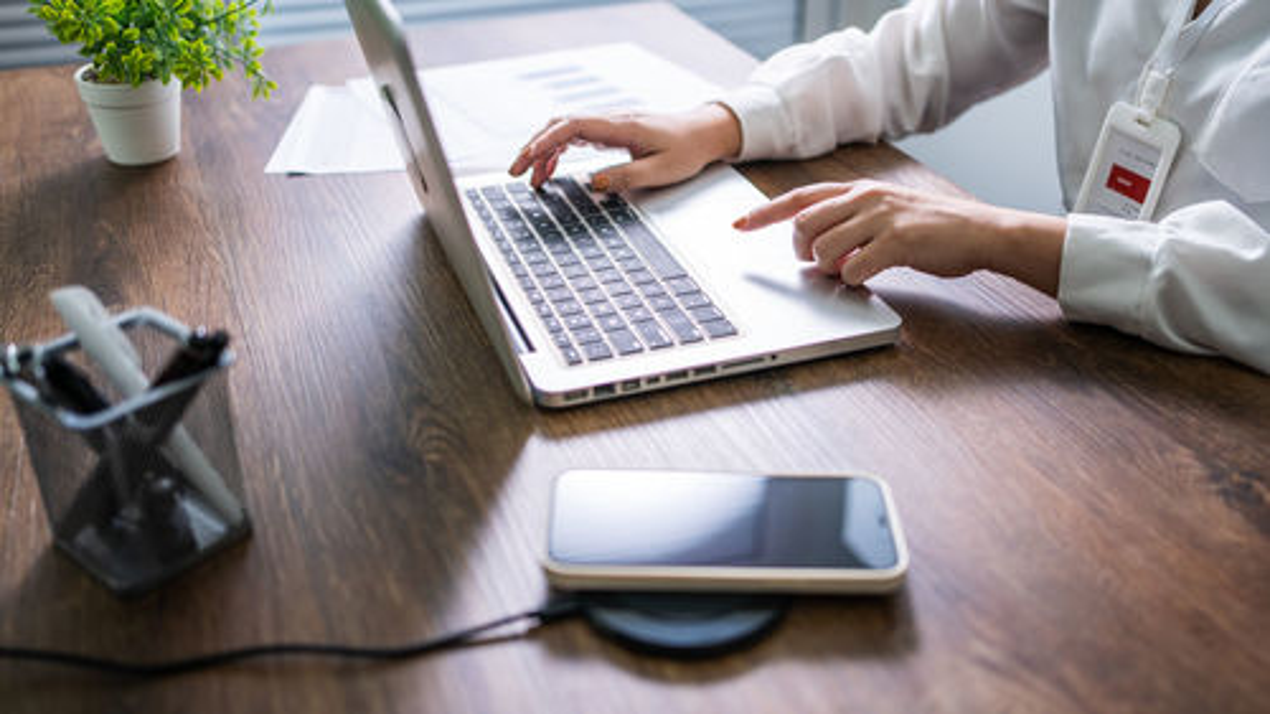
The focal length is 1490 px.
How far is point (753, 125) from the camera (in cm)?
109.7
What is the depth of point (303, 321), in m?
0.92
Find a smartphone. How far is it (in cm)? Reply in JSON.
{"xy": [722, 532], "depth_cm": 73.6}
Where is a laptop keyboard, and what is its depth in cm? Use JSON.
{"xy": [595, 273], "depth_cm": 93.1}
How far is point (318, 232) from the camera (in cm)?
102.0
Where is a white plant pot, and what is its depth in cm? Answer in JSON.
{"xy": [133, 118], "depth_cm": 109.0}
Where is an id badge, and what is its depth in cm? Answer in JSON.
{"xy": [1129, 163], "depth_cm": 105.1}
